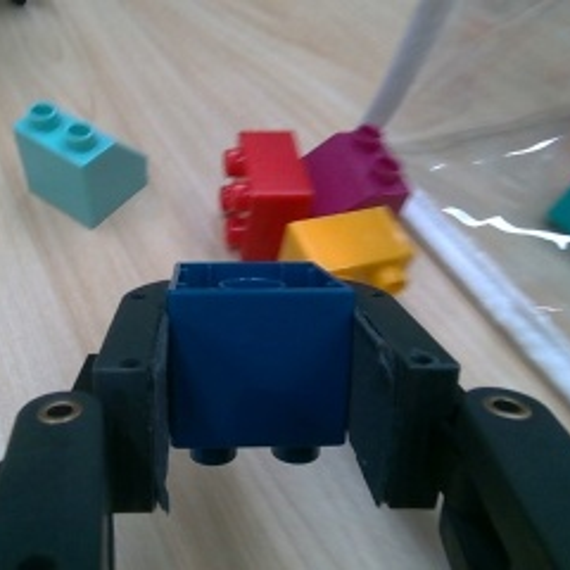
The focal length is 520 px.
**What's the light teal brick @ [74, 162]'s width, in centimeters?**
about 4.3 centimeters

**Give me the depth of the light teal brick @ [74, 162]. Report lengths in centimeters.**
about 16.0 centimeters

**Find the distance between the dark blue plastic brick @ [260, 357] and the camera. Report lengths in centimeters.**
about 8.5 centimeters

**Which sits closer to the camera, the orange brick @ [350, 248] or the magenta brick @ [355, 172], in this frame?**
the orange brick

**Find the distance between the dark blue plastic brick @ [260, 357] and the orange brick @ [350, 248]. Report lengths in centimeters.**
about 6.9 centimeters

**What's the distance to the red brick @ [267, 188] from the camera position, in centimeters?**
about 15.5 centimeters

